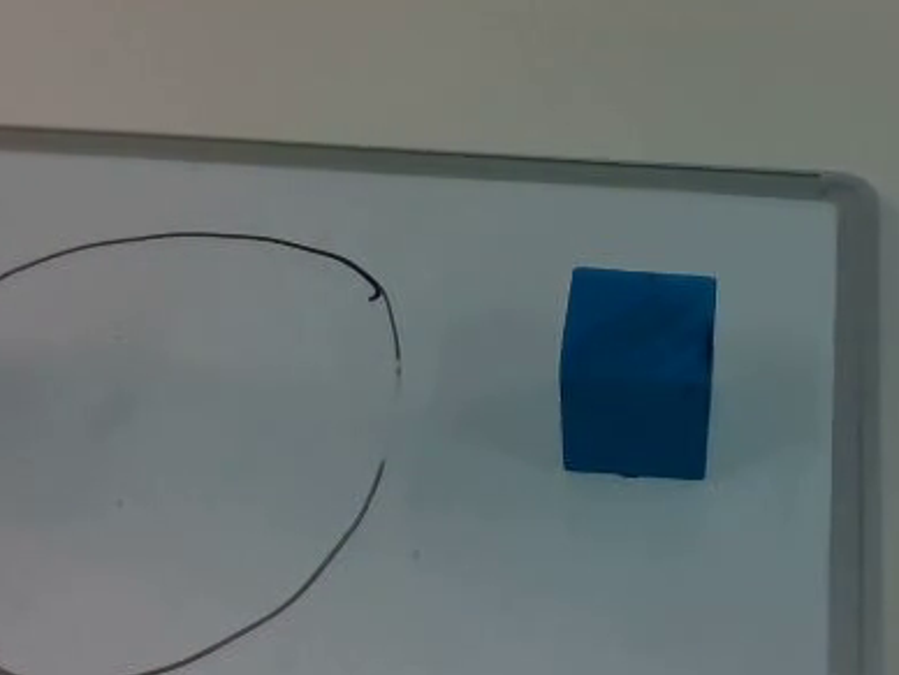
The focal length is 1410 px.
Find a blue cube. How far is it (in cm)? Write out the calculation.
Position in the image: (642, 328)
Edges: (629, 473), (643, 272)
Apparent span = √((643 − 629)² + (473 − 272)²) = 201 px
Actual span ≈ 6.8 cm
Depth = focal length × actual span ÷ apparent span = 1410 × 6.8 ÷ 201 = 47.7 cm
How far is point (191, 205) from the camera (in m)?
0.570
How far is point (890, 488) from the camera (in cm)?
47.9
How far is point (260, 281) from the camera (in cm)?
54.1
